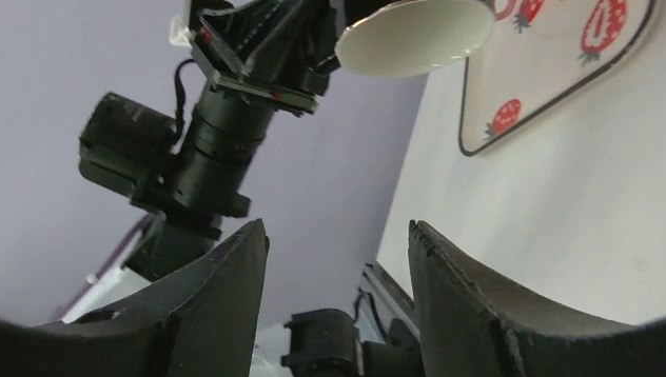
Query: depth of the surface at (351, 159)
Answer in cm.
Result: 79.7 centimetres
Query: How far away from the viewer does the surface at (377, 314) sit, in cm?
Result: 69.3 centimetres
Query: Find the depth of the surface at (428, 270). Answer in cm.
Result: 11.6 centimetres
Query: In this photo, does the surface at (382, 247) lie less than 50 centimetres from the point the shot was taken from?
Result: nope
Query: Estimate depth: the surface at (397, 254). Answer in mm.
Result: 684 millimetres
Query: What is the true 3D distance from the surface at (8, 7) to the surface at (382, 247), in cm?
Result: 68.5 centimetres
